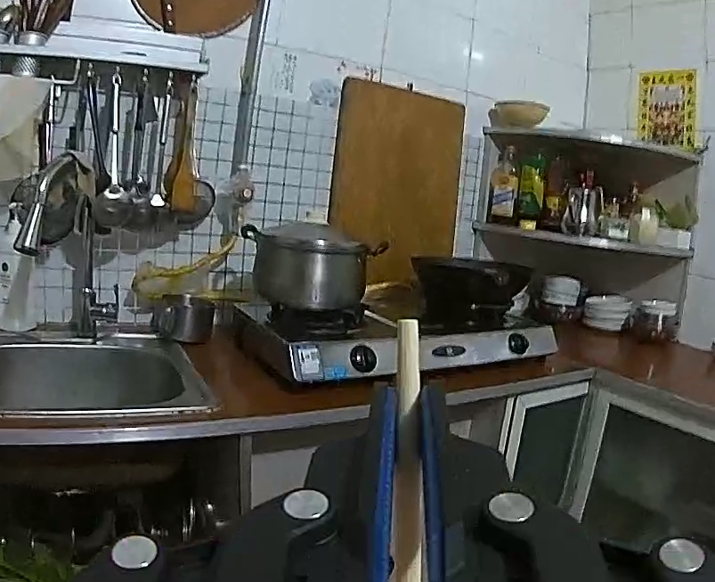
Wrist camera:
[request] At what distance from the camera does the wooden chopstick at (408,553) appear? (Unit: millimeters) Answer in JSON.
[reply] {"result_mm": 113}
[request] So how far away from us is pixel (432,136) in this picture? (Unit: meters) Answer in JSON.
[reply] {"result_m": 1.607}
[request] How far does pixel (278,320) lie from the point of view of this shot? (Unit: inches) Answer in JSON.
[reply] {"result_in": 44.7}
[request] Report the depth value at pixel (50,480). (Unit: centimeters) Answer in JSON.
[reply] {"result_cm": 78.0}
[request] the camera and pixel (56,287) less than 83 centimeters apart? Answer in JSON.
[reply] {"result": false}
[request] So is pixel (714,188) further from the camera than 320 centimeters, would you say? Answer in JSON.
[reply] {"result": false}
